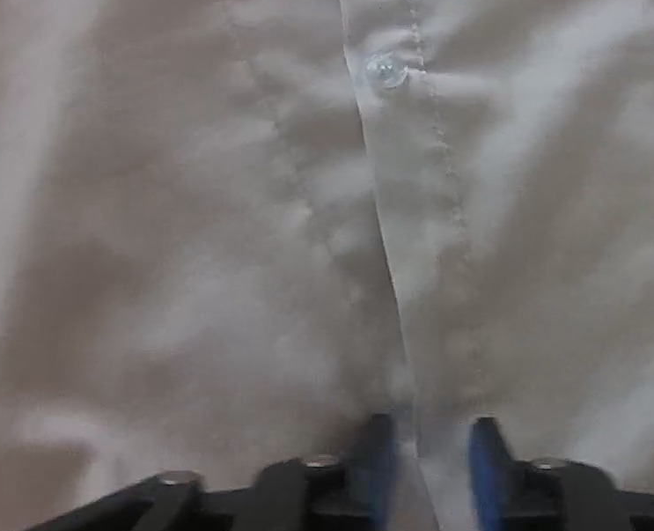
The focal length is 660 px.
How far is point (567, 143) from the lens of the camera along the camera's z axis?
16.7 cm

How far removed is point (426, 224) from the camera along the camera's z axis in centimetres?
15.7

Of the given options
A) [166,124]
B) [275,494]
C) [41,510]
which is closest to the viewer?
[275,494]

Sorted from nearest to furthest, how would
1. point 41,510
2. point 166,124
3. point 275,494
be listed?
point 275,494 → point 41,510 → point 166,124

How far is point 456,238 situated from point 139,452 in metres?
0.090

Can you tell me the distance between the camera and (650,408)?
155 mm

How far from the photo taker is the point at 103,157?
14.7cm

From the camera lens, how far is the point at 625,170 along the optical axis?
167 millimetres

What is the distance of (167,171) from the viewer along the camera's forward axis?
15.0 cm

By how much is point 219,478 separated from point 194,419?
0.014 metres

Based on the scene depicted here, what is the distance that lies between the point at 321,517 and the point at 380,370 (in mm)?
63

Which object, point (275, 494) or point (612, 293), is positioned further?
point (612, 293)

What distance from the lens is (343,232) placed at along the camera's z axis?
6.06 inches

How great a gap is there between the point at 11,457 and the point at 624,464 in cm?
15.0

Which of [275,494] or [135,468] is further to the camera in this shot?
[135,468]

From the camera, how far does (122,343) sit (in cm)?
14.0

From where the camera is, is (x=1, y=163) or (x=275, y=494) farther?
(x=1, y=163)

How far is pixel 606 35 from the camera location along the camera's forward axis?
17.6 centimetres

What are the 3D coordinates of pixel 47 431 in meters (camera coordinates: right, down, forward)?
(-0.063, 0.036, 0.132)

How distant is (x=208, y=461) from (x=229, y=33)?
4.11 inches

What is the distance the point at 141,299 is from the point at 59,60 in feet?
0.211

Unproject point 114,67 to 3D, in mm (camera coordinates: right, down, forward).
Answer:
(-54, -49, 152)

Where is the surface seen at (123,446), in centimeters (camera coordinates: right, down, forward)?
(-4.6, 3.9, 13.5)
